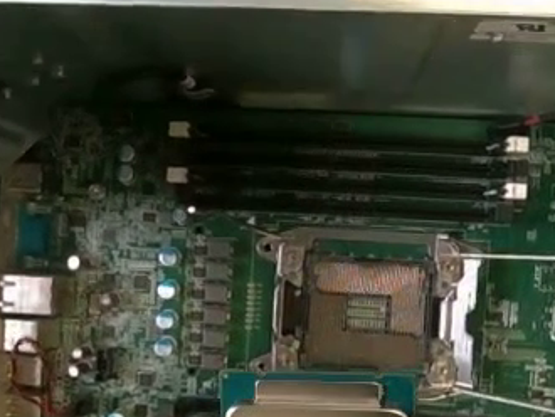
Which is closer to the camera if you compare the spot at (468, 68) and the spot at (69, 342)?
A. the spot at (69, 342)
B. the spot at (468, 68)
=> B
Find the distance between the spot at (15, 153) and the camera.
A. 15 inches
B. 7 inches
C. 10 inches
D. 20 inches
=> C
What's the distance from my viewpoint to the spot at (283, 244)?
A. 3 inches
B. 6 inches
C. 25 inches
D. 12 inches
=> D
